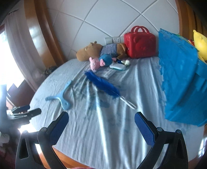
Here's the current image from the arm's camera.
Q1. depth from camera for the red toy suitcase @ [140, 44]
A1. 0.513 meters.

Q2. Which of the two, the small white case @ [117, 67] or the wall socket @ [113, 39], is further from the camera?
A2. The wall socket.

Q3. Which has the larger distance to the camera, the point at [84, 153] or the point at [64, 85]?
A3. The point at [64, 85].

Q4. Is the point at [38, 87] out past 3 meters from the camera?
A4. No.

